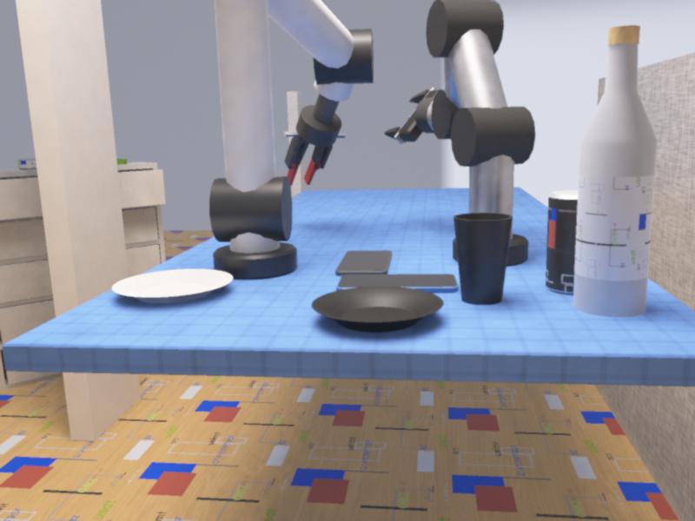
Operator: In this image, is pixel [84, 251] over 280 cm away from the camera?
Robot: no
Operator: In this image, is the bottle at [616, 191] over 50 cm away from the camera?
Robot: yes
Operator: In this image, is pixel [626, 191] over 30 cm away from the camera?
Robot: yes
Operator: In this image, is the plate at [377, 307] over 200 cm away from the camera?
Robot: no
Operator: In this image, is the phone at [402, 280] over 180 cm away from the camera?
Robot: no
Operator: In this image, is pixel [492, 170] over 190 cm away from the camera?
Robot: no
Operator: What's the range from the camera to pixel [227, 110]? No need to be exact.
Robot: Pixel [227, 110] lies at roughly 89 cm from the camera.
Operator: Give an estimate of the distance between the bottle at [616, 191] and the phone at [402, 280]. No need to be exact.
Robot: The bottle at [616, 191] and the phone at [402, 280] are 29 cm apart.
